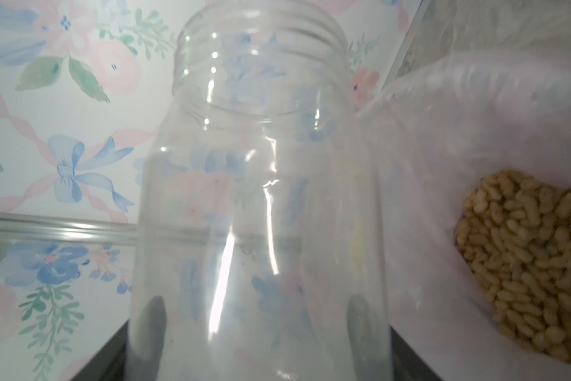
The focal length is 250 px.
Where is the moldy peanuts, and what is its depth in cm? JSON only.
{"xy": [536, 267], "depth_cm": 31.3}
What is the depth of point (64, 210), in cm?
55.1
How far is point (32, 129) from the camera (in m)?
0.469
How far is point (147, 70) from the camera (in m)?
0.478
